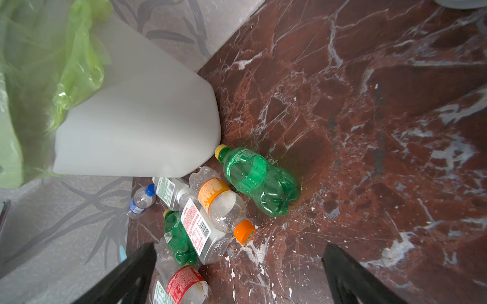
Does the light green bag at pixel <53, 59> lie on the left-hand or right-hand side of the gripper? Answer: left
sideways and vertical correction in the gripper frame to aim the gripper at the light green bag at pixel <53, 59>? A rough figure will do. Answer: 18 cm to the left / 9 cm up
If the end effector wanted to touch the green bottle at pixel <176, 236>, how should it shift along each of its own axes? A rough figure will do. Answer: 13 cm to the left / 22 cm down / 19 cm forward
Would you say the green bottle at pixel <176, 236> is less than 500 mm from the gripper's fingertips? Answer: yes
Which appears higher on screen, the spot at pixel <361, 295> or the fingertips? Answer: the fingertips
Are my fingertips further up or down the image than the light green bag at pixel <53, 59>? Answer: down
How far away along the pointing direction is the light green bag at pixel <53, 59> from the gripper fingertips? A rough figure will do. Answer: approximately 14 cm
